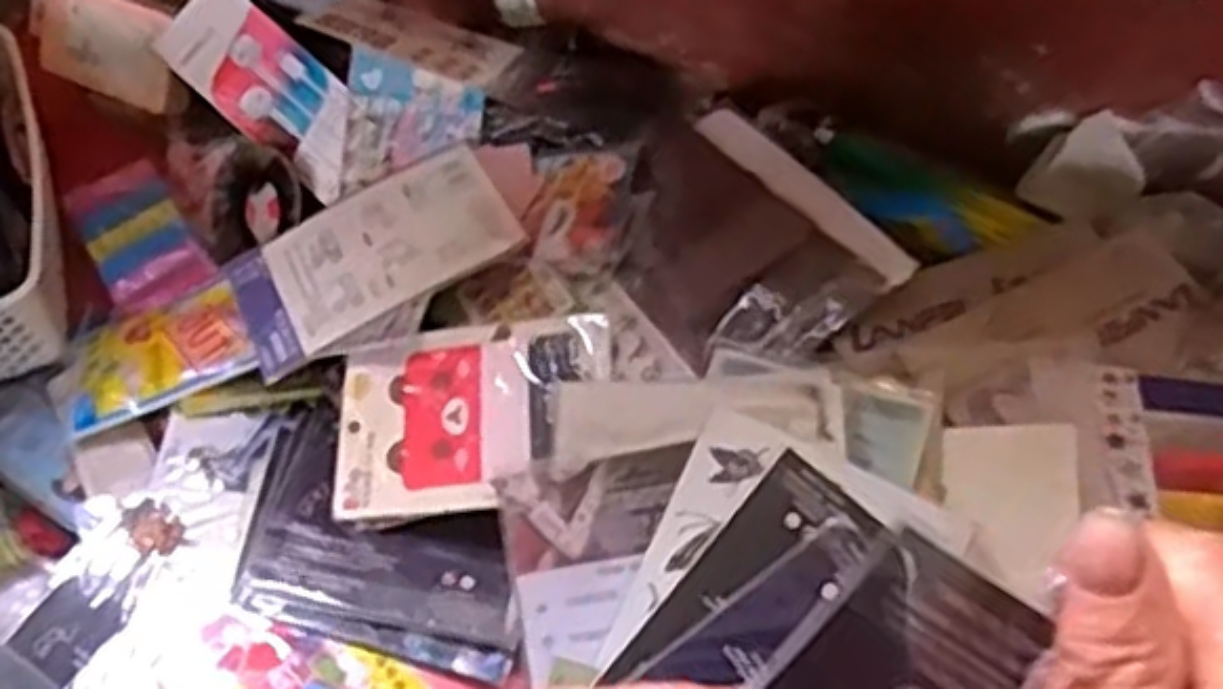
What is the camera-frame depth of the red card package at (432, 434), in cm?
80.1
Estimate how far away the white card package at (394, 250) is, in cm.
87.1
